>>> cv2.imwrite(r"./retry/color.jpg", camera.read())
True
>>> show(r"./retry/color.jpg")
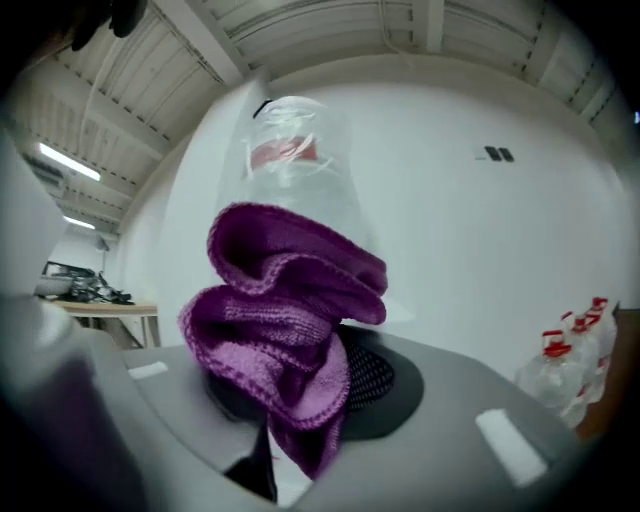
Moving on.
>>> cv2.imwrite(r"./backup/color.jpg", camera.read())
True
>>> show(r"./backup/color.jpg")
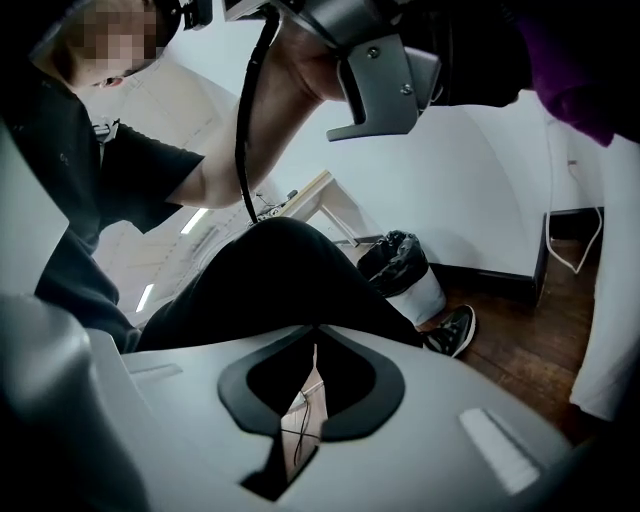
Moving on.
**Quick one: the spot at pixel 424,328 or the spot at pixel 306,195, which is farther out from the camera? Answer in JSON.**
{"estimate": "spot at pixel 306,195"}

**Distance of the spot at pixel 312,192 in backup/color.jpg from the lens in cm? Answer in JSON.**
{"estimate_cm": 94.0}

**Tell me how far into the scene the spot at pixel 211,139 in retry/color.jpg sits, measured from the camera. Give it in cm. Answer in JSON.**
{"estimate_cm": 64.5}

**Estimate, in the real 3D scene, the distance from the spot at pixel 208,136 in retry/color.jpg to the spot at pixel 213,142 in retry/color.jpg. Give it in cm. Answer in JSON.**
{"estimate_cm": 17.0}

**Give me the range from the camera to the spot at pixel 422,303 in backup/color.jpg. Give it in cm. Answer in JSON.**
{"estimate_cm": 43.3}

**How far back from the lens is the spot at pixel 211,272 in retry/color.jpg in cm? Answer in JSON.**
{"estimate_cm": 42.4}

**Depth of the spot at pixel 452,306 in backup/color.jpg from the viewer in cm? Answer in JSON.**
{"estimate_cm": 40.9}

